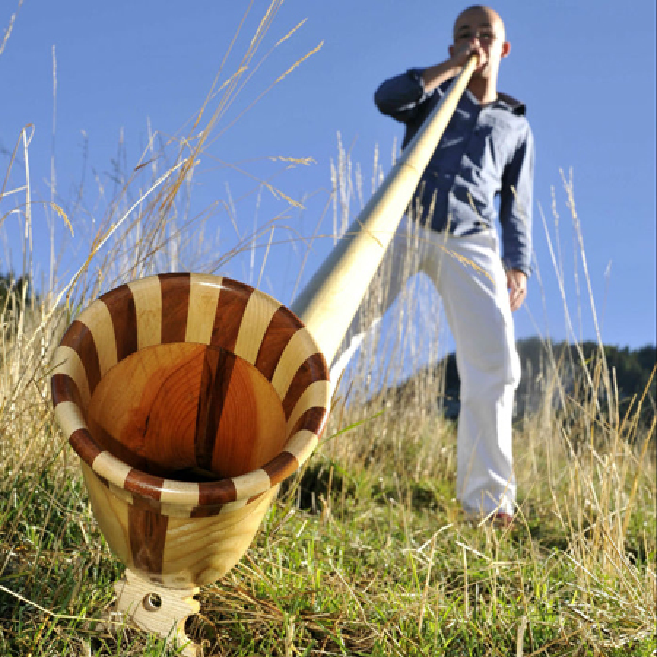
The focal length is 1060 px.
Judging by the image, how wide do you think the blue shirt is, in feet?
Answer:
1.5 ft
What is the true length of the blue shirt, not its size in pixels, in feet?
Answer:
2.7 ft
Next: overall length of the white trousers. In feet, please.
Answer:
3.0 ft
